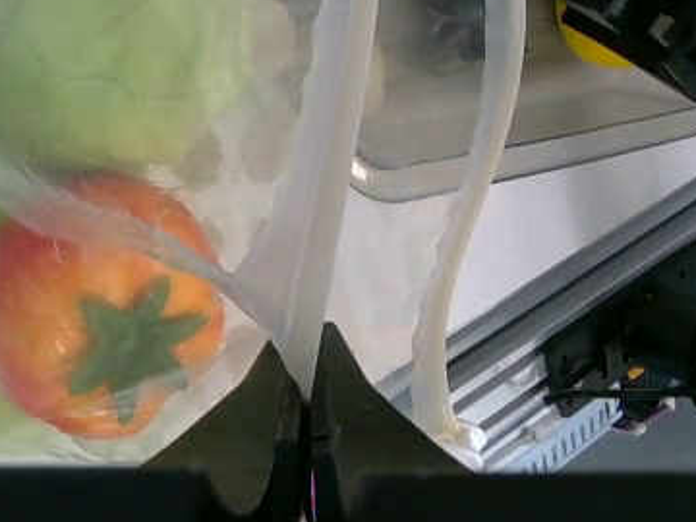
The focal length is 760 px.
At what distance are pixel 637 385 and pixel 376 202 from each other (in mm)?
321

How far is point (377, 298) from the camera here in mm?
457

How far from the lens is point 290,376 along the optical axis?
0.11 m

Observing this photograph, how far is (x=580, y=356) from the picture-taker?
57.5cm

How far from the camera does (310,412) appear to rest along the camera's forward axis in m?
0.10

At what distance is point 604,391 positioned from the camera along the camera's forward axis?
23.50 inches

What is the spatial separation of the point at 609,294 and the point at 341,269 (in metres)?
0.25

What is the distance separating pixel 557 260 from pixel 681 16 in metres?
0.25

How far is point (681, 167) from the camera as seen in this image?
601 mm

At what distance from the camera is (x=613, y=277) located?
0.58 meters

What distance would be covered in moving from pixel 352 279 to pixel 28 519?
412mm

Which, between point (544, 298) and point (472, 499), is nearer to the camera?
point (472, 499)

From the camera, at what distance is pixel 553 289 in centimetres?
55.1

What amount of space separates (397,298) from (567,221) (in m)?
0.15

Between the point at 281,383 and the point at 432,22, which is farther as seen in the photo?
the point at 432,22

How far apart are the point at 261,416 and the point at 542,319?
0.48 m

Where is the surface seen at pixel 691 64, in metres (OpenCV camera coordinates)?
(0.152, -0.087, 0.335)

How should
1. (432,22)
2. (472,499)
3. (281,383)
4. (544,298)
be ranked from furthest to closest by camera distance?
(544,298) > (432,22) > (281,383) > (472,499)

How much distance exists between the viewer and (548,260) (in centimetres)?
53.9

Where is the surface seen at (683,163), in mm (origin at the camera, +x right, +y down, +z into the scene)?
(265, -78, 602)

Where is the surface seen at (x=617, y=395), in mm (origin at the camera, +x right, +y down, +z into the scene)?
(213, 106, 605)

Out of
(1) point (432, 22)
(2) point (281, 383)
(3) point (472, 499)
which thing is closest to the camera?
(3) point (472, 499)
